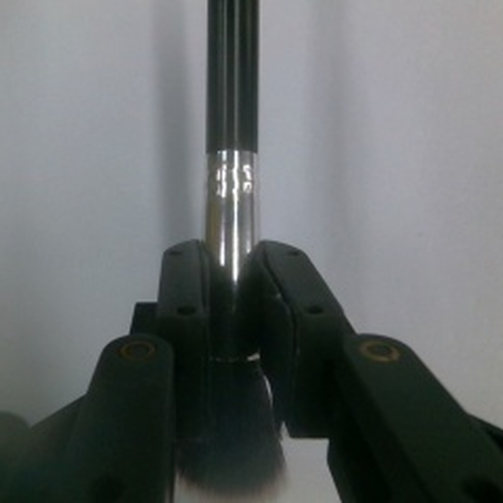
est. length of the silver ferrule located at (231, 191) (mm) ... 24
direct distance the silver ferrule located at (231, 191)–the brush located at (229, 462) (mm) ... 49
